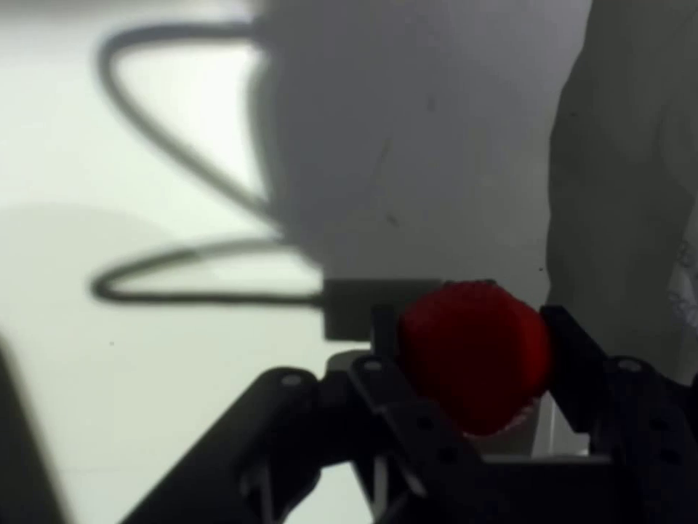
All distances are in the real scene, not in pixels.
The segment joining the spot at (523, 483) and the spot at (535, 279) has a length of 0.11 m.
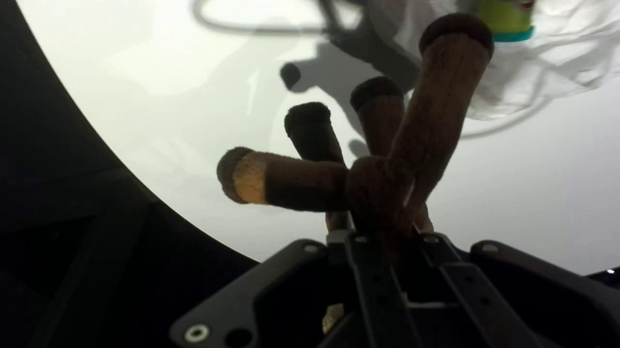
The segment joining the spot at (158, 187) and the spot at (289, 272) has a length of 0.39 m.
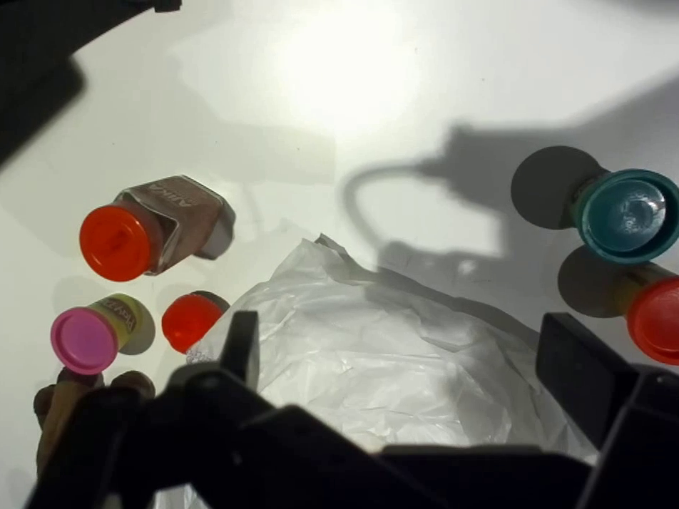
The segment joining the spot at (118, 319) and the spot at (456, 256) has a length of 0.25 m.
